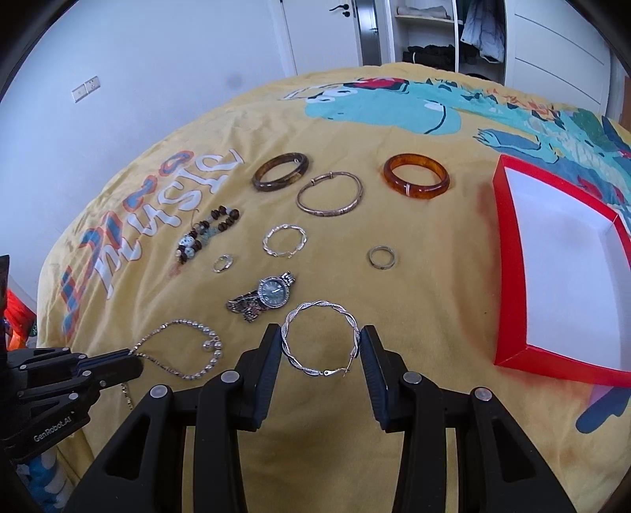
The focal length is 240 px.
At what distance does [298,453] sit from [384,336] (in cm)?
8.9

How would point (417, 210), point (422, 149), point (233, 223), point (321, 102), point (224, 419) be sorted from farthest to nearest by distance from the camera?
point (321, 102)
point (422, 149)
point (233, 223)
point (417, 210)
point (224, 419)

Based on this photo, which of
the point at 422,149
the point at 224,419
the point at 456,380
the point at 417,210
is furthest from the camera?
the point at 422,149

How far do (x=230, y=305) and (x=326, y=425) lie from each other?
0.363ft

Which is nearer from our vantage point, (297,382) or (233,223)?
(297,382)

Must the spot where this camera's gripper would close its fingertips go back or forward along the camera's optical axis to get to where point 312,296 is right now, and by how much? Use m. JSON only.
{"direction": "forward", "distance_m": 0.043}

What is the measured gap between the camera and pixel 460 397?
64mm

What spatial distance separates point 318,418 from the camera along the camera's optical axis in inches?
4.70

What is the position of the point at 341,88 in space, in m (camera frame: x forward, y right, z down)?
(0.532, 0.055, -0.497)

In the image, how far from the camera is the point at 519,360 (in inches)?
3.84

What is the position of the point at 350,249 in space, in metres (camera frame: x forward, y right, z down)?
(0.194, 0.023, -0.016)

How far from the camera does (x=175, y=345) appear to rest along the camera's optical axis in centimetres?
15.5

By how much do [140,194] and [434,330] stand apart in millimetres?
461

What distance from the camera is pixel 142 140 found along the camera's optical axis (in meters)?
1.002

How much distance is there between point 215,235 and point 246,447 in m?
0.196

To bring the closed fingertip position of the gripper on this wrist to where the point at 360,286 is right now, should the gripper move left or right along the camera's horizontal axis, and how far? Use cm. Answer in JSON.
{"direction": "right", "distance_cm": 2.7}

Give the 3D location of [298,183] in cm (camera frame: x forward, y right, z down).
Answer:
(26.4, -2.5, -9.8)

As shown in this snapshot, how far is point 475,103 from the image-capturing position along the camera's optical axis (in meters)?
0.404

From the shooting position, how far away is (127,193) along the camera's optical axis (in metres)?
0.359

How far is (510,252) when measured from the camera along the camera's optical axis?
0.136 metres

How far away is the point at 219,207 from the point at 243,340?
15.9 cm

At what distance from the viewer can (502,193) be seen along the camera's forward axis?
0.168 metres

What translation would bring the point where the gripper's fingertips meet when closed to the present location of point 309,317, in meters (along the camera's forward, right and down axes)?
(0.032, -0.009, -0.004)

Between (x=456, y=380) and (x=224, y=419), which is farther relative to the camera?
(x=456, y=380)

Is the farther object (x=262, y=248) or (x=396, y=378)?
(x=262, y=248)

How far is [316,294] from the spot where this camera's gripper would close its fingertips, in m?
0.048

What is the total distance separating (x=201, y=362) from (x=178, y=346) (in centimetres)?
2.6
